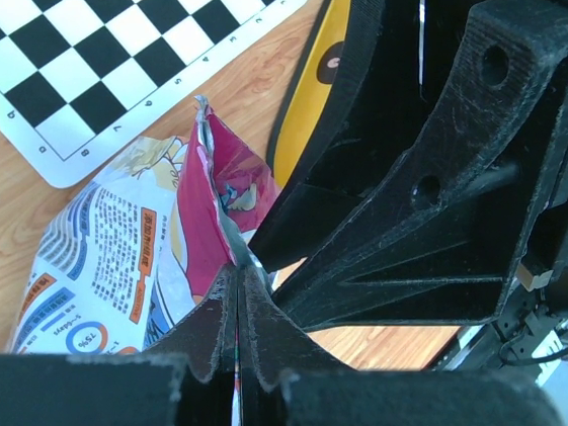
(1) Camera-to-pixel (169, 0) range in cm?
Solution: 41.4 centimeters from the camera.
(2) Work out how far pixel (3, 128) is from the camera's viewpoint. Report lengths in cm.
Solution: Roughly 34.8 centimeters.
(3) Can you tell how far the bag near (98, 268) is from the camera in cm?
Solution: Its depth is about 25.3 centimeters.
